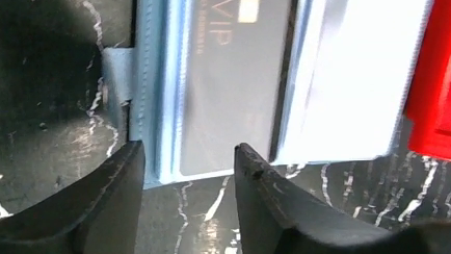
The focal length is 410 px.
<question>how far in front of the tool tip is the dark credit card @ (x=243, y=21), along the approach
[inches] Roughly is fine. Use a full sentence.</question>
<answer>For the fingertips to be even with the dark credit card, the arm must advance 2 inches.</answer>
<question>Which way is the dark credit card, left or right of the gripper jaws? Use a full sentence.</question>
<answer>In the photo, the dark credit card is found to the right of the gripper.</answer>
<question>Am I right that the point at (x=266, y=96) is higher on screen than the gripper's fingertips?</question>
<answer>Yes.</answer>
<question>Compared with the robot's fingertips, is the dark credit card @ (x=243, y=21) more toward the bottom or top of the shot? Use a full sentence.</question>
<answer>The dark credit card @ (x=243, y=21) is closer to the top edge than the robot's fingertips.</answer>
